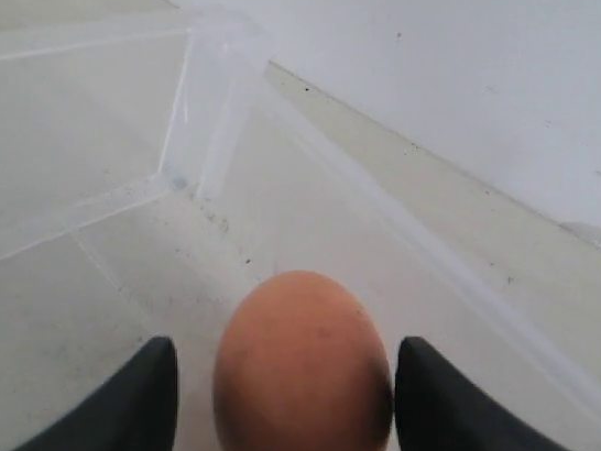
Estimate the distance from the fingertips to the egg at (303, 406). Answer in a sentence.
Measured from the fingertips, the egg at (303, 406) is 10 mm away.
